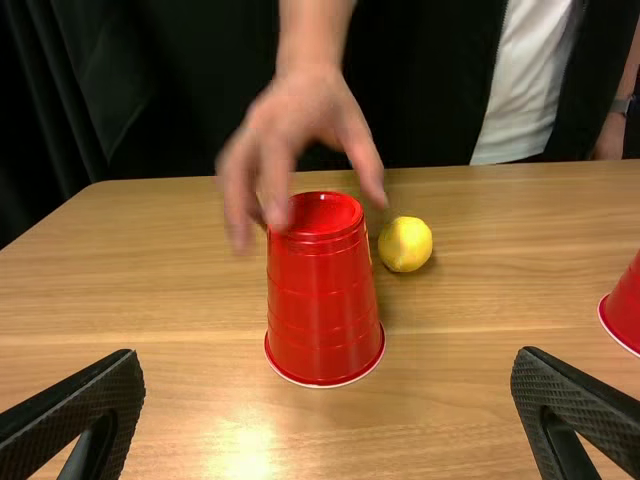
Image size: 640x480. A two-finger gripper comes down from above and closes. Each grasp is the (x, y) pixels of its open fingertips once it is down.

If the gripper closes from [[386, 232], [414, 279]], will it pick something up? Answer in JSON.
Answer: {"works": true}

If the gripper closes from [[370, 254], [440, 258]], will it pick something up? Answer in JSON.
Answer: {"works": true}

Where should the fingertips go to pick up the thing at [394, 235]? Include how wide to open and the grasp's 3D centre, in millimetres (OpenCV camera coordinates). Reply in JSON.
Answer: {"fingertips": [[366, 255], [442, 247]], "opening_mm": 74, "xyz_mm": [78, 13, 375]}

